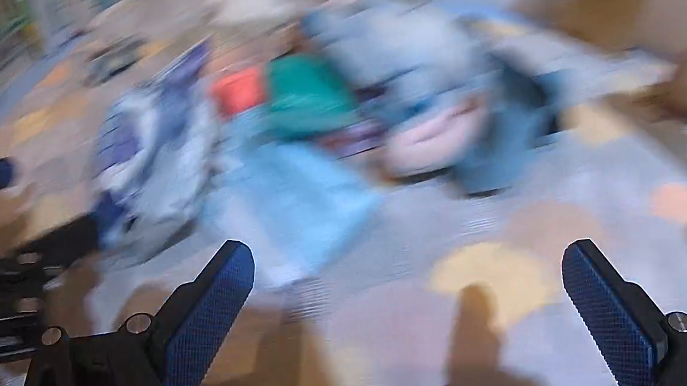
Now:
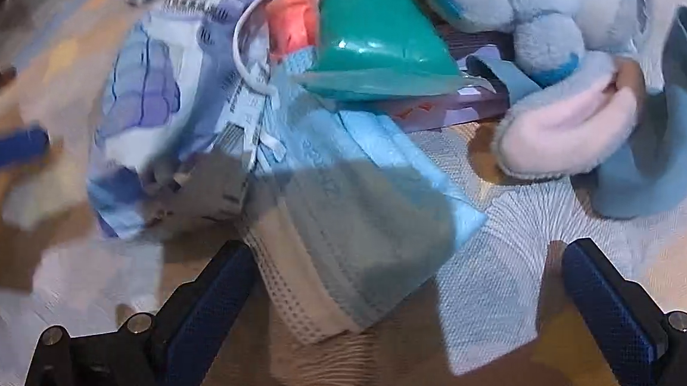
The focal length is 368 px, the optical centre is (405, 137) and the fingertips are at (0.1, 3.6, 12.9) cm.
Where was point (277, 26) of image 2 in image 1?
[231, 94]
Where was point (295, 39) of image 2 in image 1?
[246, 101]
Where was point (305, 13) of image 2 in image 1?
[254, 83]
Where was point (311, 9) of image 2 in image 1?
[259, 80]
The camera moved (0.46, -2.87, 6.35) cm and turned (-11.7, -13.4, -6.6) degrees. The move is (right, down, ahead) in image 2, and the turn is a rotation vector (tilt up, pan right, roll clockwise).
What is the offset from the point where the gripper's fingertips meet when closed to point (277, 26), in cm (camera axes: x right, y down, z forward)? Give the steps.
In image 1: (231, 94)
Lens distortion: too large to triangulate
Estimated depth: about 13.7 cm
Right of the camera: about -5.2 cm
Down from the camera: about -4.5 cm
From the fingertips = (right, down, depth) - fingertips = (-5.2, -4.5, 13.7) - (0.1, 3.6, 12.9) = (-5.3, -8.1, 0.8) cm
Between the fingers? no
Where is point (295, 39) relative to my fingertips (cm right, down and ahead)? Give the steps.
In image 1: (246, 101)
Lens distortion: too large to triangulate
Estimated depth: about 13.7 cm
Right of the camera: about -4.4 cm
Down from the camera: about -3.9 cm
From the fingertips = (right, down, depth) - fingertips = (-4.4, -3.9, 13.7) - (0.1, 3.6, 12.9) = (-4.5, -7.5, 0.8) cm
Between the fingers? no
